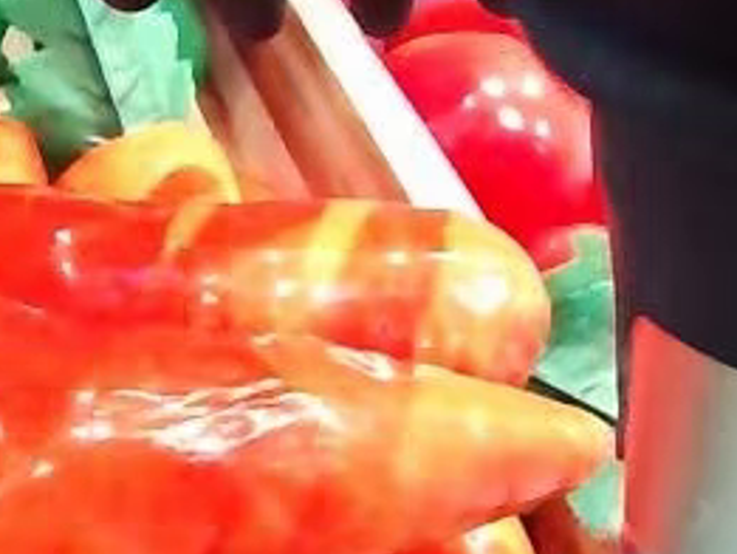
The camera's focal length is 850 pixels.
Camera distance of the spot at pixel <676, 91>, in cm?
approximately 6.0cm
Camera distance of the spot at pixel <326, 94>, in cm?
approximately 20.8cm
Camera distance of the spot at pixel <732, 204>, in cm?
approximately 6.5cm
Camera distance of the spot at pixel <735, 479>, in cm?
approximately 8.2cm
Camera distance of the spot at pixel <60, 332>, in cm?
approximately 9.3cm
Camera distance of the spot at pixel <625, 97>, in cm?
approximately 6.3cm
